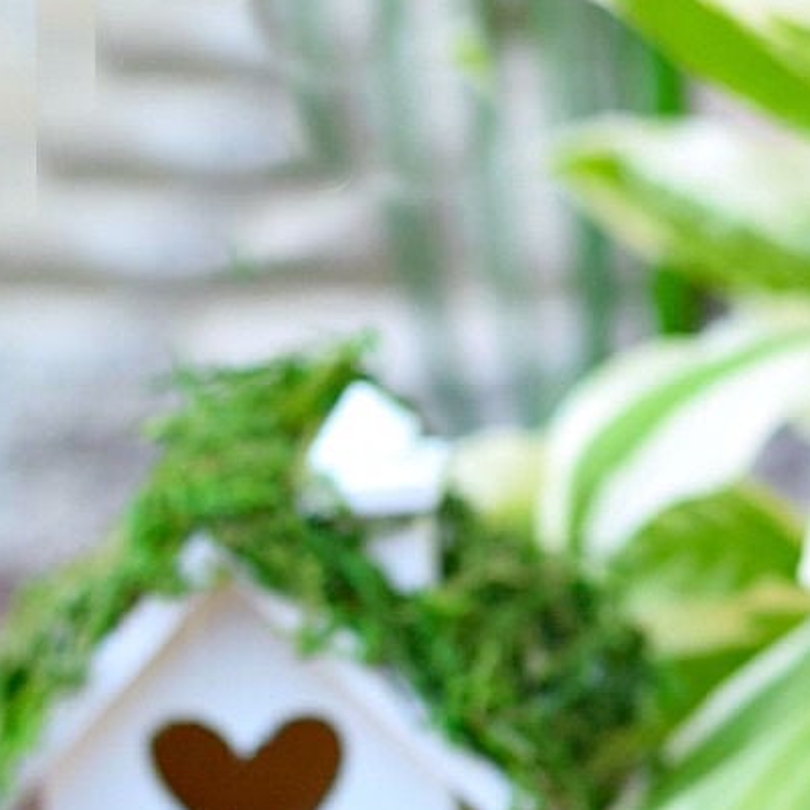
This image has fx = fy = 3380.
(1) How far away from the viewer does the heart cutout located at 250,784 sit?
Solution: Around 580 millimetres.
